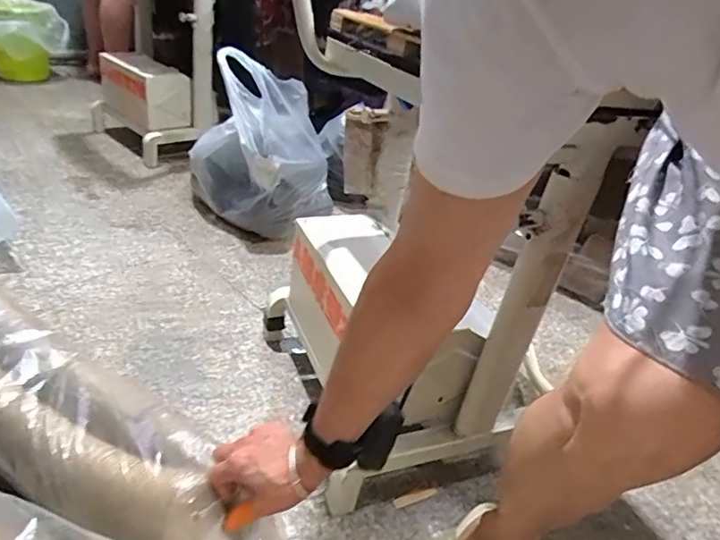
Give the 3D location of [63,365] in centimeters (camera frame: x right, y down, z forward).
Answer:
(-37.8, 12.1, 62.4)

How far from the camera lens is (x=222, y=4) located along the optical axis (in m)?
1.45

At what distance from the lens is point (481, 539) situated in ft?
1.83

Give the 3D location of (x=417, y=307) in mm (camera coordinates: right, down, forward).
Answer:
(38, 25, 347)

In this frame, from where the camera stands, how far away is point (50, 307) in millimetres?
905

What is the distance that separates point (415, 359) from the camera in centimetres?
38.9

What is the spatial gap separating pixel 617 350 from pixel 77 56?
284.3 centimetres

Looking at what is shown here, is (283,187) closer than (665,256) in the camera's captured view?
No

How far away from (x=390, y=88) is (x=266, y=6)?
1.14 meters

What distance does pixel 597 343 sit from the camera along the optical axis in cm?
34.6

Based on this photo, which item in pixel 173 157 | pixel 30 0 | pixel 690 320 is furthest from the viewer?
pixel 30 0

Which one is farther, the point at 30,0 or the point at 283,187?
the point at 30,0

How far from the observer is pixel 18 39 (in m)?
1.97

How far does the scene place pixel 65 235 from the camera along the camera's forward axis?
1114 mm

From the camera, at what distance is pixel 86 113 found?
1.75 m

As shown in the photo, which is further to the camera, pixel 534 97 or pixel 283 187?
pixel 283 187

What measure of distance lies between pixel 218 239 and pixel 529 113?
3.438 feet

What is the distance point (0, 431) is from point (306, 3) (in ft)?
2.11

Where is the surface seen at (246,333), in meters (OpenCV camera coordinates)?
(-0.211, 0.118, 0.923)

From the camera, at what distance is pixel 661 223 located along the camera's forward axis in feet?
1.18

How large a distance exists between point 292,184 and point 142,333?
50.5cm

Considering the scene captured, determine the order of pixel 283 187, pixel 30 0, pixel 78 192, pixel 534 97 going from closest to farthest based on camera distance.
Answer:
pixel 534 97, pixel 283 187, pixel 78 192, pixel 30 0

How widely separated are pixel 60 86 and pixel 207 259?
1345mm
